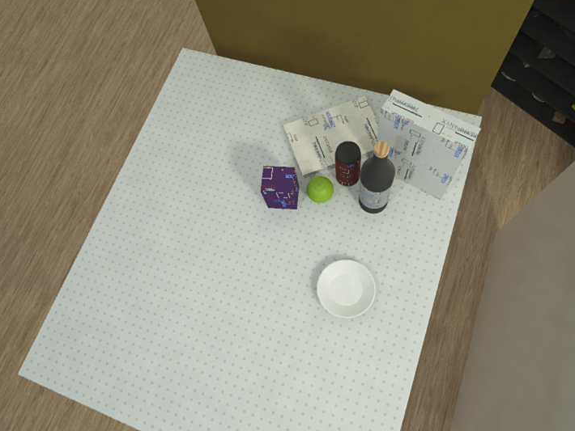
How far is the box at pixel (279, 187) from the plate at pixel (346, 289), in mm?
Approximately 301 mm
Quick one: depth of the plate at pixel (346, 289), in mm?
Approximately 1124 mm
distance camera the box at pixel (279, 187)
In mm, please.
Approximately 1102 mm
